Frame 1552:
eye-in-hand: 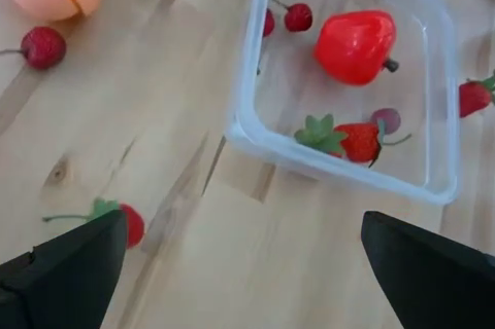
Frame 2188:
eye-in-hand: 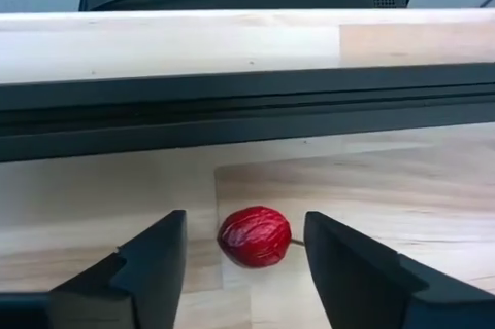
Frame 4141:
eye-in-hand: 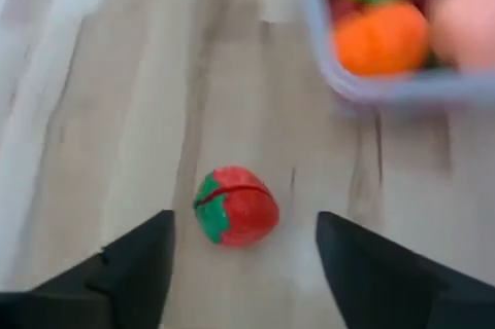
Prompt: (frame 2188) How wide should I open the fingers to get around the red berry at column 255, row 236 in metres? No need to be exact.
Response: 0.02

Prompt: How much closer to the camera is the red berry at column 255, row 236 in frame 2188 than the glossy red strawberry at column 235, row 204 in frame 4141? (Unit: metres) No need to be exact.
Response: 0.07

